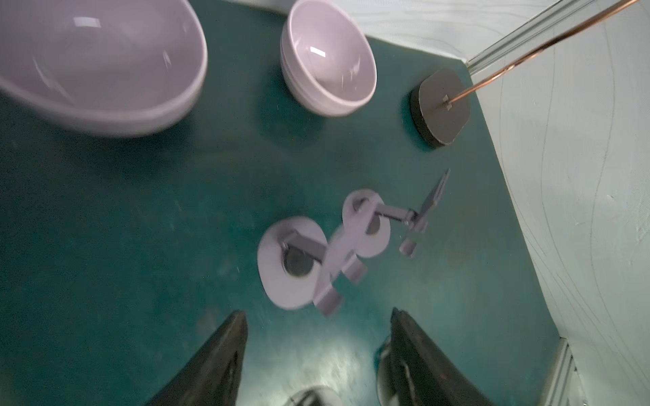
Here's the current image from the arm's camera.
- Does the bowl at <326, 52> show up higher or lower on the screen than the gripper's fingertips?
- Higher.
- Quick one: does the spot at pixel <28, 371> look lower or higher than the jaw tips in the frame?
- Lower.
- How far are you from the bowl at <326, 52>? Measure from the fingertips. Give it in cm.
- Approximately 29.9 cm.
